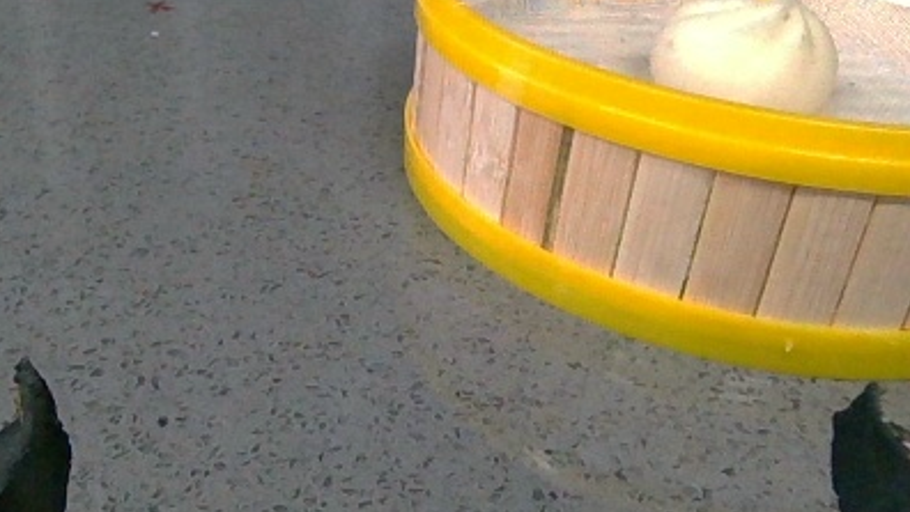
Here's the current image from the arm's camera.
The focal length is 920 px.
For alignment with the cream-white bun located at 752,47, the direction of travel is right.
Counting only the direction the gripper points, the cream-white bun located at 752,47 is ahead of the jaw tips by 19.4cm.
